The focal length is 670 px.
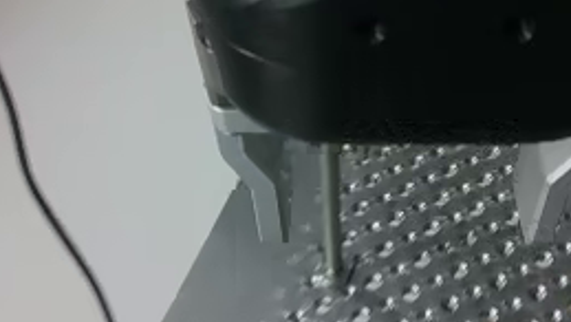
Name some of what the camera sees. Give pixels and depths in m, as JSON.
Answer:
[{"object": "thin post", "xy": [327, 206], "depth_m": 0.291}]

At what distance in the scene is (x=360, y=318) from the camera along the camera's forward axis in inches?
12.86

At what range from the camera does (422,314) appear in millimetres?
323

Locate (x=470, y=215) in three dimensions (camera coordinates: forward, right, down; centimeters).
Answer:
(35.4, 10.0, 2.9)

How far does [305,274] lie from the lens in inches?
13.50

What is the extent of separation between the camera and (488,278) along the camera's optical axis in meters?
0.331

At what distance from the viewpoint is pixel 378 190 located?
1.213 feet

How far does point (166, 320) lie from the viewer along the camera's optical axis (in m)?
0.335

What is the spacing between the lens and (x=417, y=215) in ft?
1.171

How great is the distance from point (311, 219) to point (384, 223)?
0.040m

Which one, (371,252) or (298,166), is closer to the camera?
(371,252)

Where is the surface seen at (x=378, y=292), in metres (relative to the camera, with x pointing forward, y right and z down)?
(0.333, 0.047, 0.066)

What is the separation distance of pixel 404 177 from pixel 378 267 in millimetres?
60

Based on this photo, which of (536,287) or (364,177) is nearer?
(536,287)

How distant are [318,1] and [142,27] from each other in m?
0.425

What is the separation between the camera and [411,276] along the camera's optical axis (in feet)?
1.101

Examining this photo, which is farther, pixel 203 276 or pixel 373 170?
pixel 373 170
